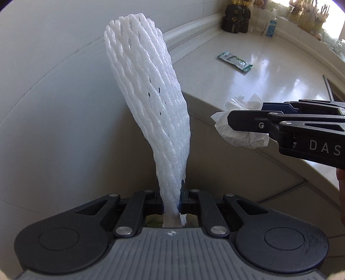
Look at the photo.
Between the sachet at <235, 61> and point <105, 92>, how far is it?
0.295 m
So how far away from us is point <105, 92> in this picture?
0.239 m
i need the depth for the sachet at <235, 61>
0.316 m
What distance is point <100, 92> from the camera at?
0.229 m
